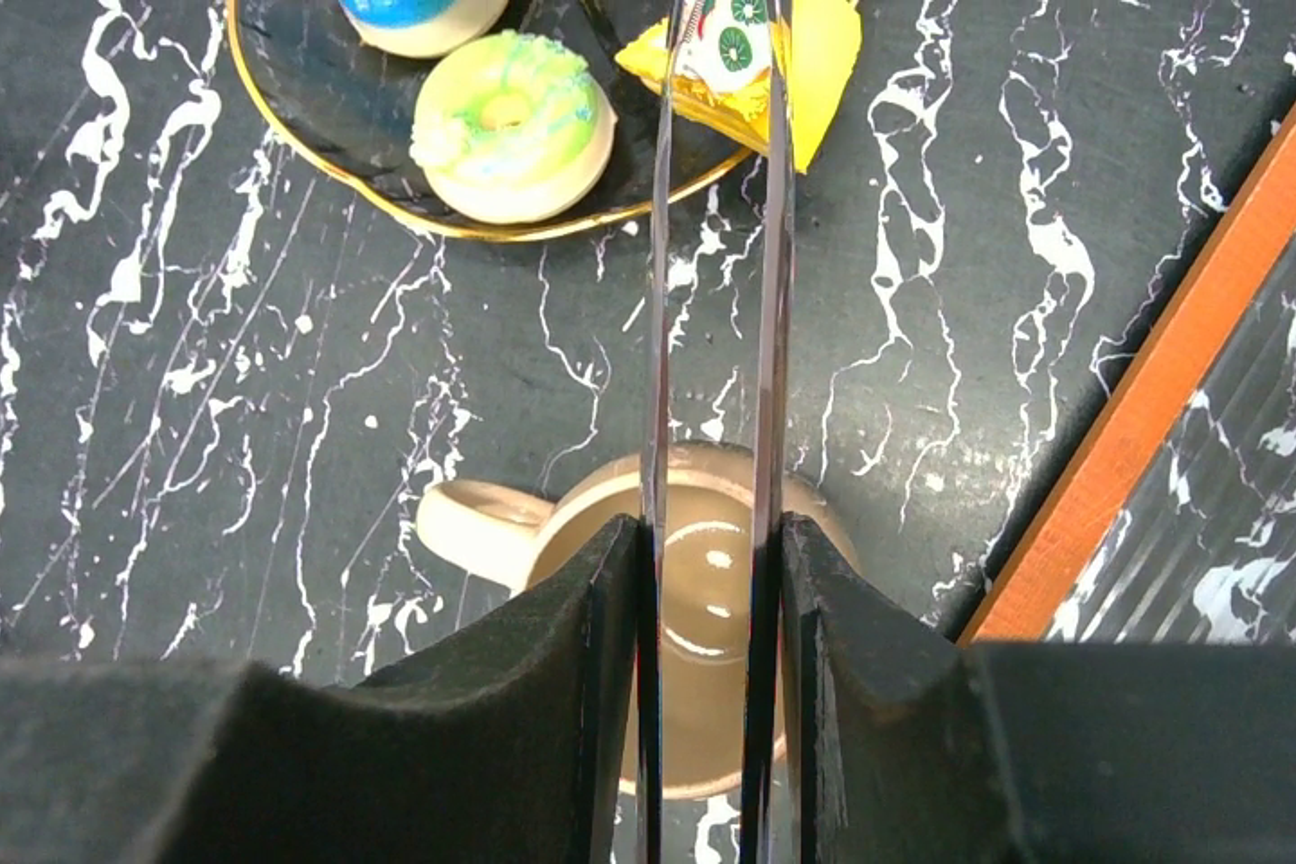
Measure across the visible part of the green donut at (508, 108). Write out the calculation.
Physical size ≈ 6.2 cm
Edge pixels: (421, 92), (596, 129)
Size in pixels = √((596 − 421)² + (129 − 92)²) = 179 px
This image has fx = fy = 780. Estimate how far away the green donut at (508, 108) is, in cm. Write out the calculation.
Distance = focal length × physical size ÷ size in pixels = 780 × 6.2 ÷ 179 = 27.0 cm
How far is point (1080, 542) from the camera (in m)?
0.254
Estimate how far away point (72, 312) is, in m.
0.316
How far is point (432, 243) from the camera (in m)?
0.303
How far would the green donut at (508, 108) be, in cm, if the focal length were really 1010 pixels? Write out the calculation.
Distance = focal length × physical size ÷ size in pixels = 1010 × 6.2 ÷ 179 = 35.0 cm
